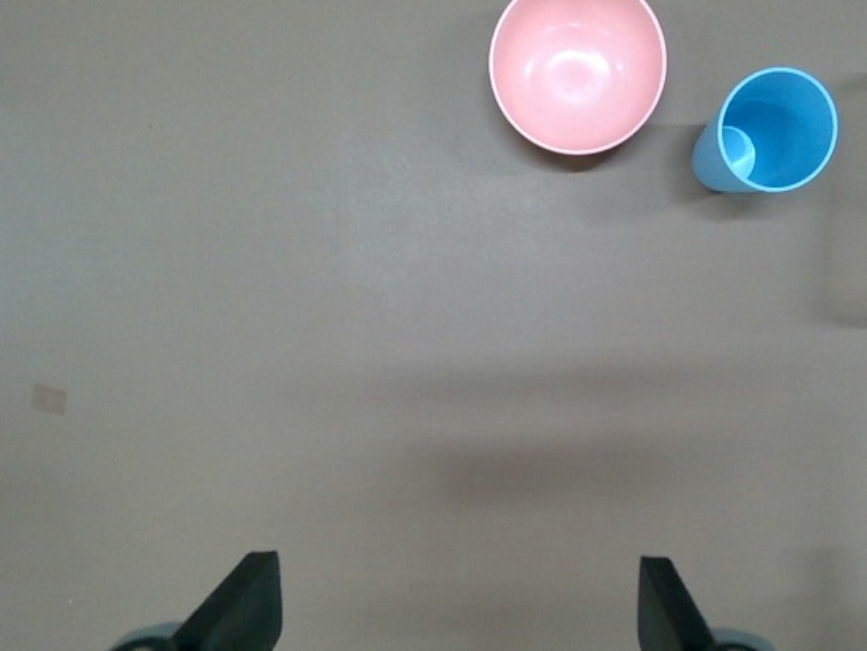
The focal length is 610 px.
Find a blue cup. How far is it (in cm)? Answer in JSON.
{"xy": [770, 141], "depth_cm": 48.7}
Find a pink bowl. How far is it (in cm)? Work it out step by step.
Pixel: (576, 65)
Edges: (489, 62), (666, 62)
Apparent span = 666 - 489 = 177 px
True span ~ 13.5 cm
Distance = focal length * true span / apparent span = 610 * 13.5 / 177 = 46.5 cm
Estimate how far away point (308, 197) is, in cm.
52.5
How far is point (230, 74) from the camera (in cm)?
51.2
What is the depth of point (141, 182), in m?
0.523
